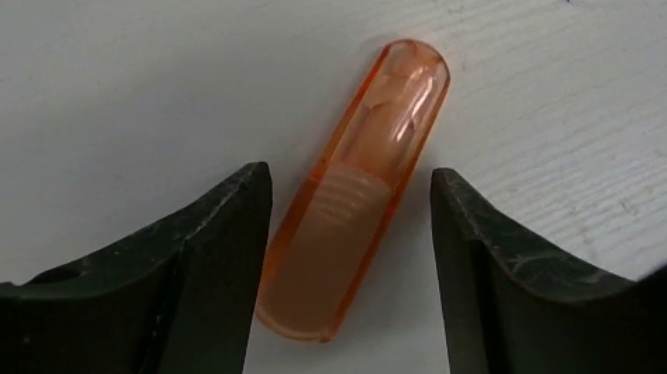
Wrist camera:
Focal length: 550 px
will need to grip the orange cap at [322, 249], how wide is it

2.5 cm

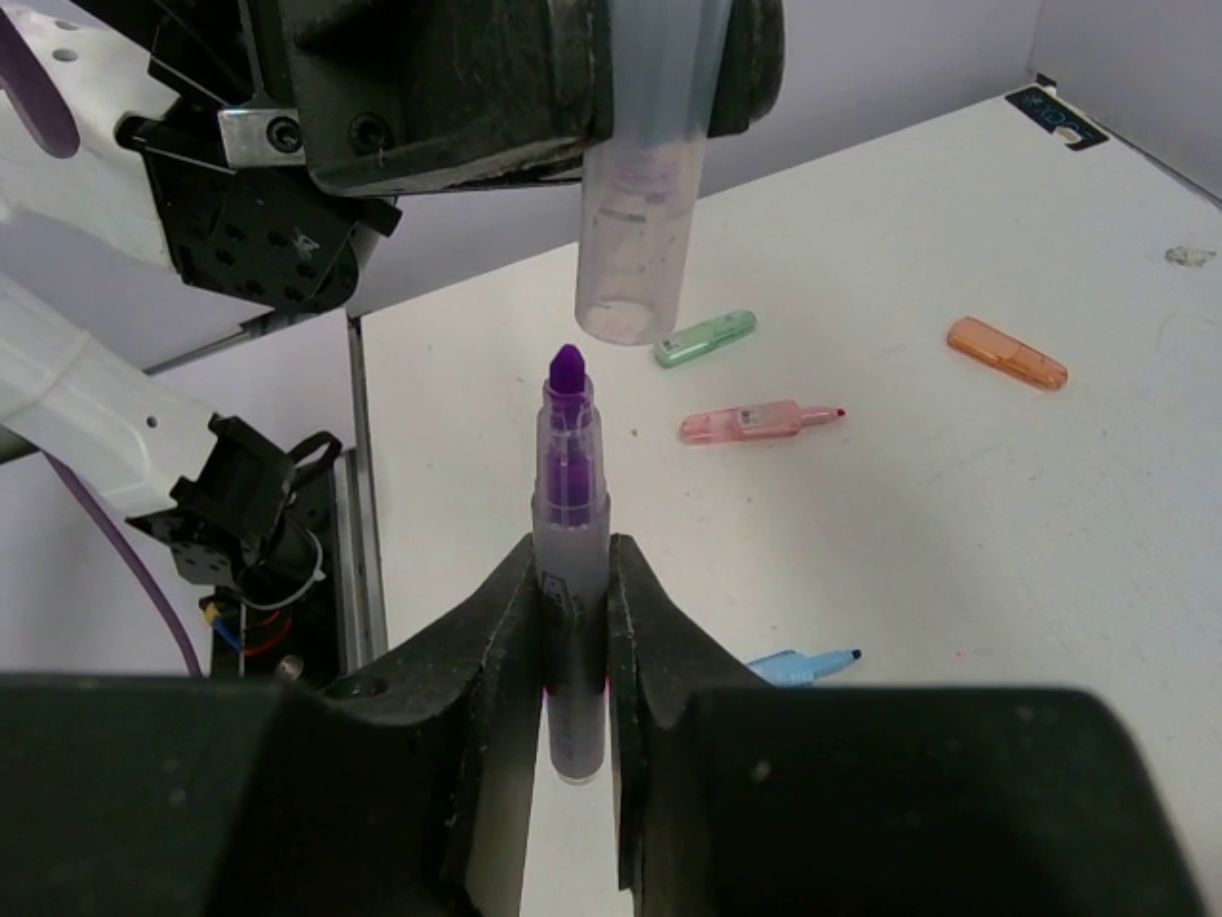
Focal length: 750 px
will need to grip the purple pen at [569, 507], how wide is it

1.1 cm

